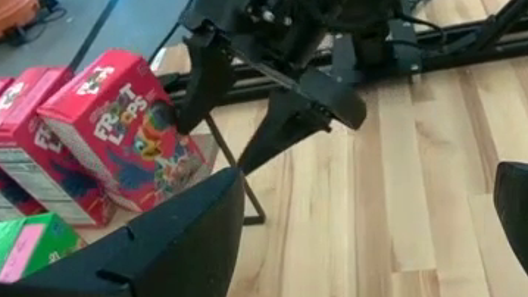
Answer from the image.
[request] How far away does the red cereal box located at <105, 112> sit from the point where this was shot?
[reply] It's 33.5 centimetres away.
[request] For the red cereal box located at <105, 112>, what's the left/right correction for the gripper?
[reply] I'd say 16.5 centimetres left.
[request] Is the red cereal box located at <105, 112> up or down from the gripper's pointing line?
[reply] Go down.
